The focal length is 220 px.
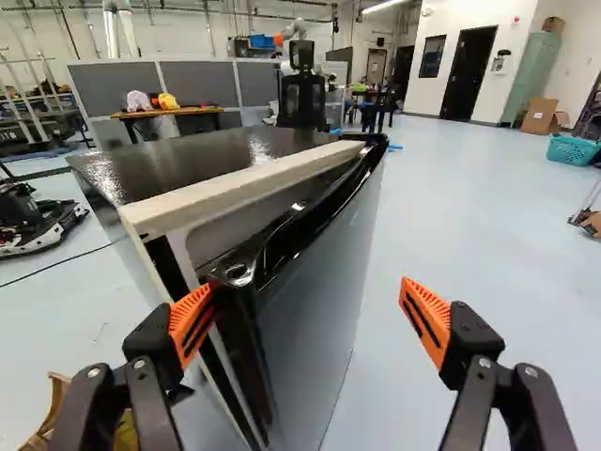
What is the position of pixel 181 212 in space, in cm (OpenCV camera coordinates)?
(-12.4, -2.2, 21.5)

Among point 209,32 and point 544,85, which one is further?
point 209,32

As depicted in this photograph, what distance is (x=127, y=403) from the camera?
0.346ft

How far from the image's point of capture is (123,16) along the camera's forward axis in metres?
2.475

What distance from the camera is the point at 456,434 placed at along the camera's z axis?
0.077m

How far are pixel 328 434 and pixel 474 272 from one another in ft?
3.622

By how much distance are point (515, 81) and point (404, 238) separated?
5905 mm

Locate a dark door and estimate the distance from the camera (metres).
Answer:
(467, 73), 5.344 metres

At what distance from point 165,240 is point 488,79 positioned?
7280 millimetres

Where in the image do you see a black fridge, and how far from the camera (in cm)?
(212, 164), 30.3 cm

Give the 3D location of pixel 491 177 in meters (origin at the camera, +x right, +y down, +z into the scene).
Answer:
(2.087, -0.673, 2.543)

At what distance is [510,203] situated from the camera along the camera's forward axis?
1983mm

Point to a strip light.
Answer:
(384, 5)

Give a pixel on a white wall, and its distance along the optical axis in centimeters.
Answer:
(513, 32), 433.4 centimeters

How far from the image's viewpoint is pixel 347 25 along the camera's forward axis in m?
6.891

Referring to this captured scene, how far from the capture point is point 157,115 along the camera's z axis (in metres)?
2.055

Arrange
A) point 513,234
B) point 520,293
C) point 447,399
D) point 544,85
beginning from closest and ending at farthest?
1. point 447,399
2. point 520,293
3. point 513,234
4. point 544,85

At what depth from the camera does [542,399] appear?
0.283 feet

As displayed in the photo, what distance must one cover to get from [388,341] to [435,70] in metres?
7.654

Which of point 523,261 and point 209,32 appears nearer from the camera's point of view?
point 523,261

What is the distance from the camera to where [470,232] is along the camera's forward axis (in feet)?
5.193
